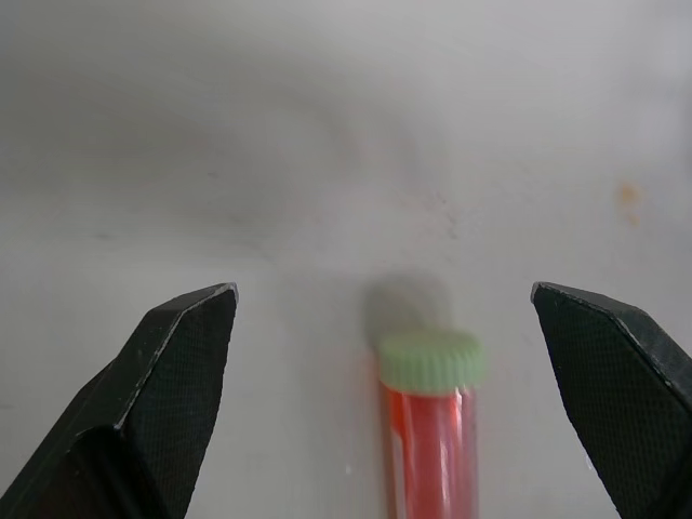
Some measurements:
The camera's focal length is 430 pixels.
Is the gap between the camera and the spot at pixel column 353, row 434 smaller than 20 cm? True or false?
true
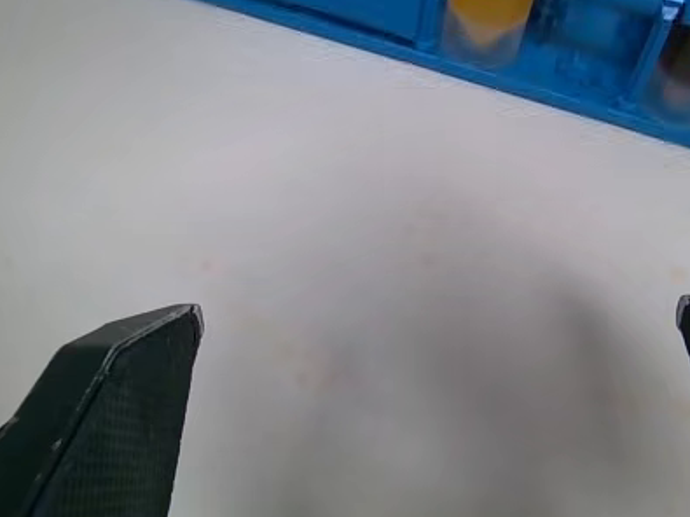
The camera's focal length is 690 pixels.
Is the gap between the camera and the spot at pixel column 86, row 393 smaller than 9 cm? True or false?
true
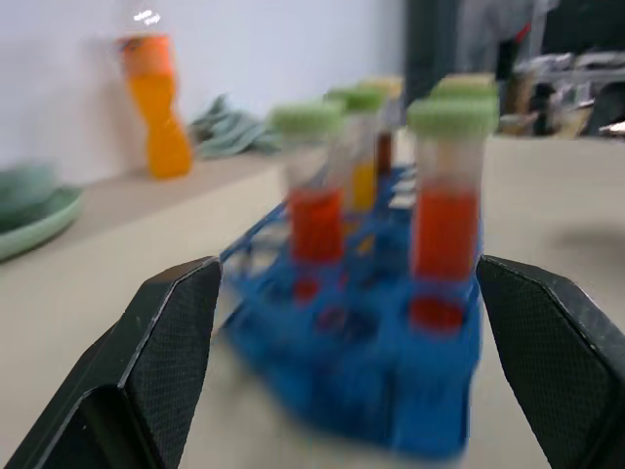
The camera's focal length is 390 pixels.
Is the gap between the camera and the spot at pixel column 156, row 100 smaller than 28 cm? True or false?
false
